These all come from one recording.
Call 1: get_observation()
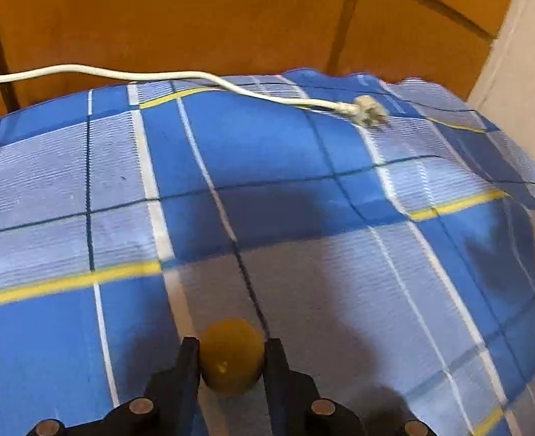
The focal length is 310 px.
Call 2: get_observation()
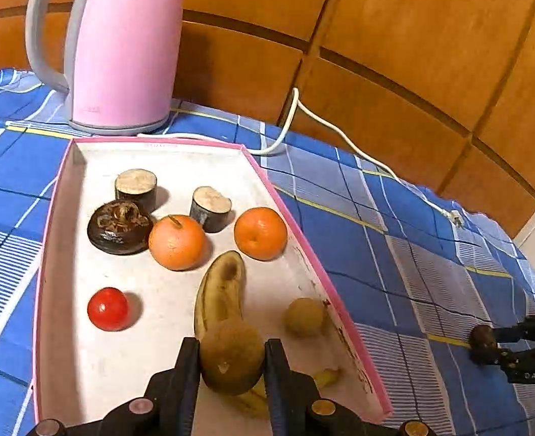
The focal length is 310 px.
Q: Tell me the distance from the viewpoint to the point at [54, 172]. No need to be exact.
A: 0.26 meters.
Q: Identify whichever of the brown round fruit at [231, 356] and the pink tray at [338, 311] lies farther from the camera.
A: The pink tray.
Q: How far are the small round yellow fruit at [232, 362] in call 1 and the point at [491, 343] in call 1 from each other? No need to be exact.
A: 0.19 meters.
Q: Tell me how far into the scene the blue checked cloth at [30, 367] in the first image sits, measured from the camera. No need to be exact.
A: 0.10 meters.
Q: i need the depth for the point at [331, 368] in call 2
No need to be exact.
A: 0.19 meters.
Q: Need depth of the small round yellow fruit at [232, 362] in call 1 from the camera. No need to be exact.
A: 0.10 meters.
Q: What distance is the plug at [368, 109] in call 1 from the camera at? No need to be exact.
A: 0.28 meters.
